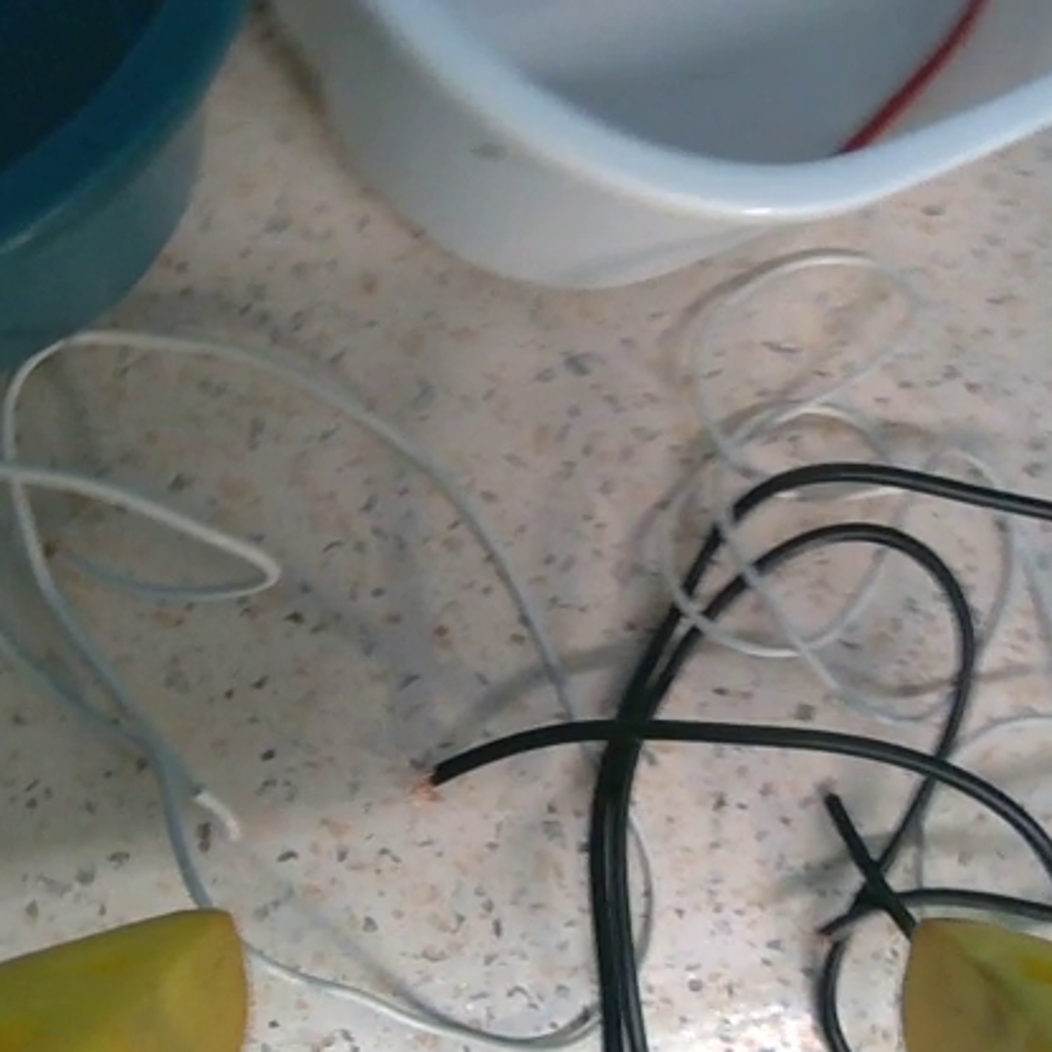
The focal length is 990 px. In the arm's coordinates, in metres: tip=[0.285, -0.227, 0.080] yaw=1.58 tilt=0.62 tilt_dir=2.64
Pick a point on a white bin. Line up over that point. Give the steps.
White bin: pixel (571, 140)
Going straight down, the gripper lands at: (432, 845)
Offset right in the picture ~ 0.001 m
Offset up in the picture ~ 0.082 m
Picture right, in the arm's axes = (cos(yaw), sin(yaw)) = (cos(1.58), sin(1.58)) = (-0.009, 1.000)
Picture up, in the arm's axes = (-sin(yaw), cos(yaw)) = (-1.000, -0.009)
Move = offset right * picture right + offset up * picture up = 0.001 * (-0.009, 1.000) + 0.082 * (-1.000, -0.009) = (-0.082, 0.000) m
Goal = tip + move = (0.285, -0.227) + (-0.082, 0.000) = (0.203, -0.227) m
Distance to move = sqrt((-0.082)**2 + 0.000**2) = 0.082 m
Lined up before moving (within 0.02 m)? 0.082 >= 0.02, so no
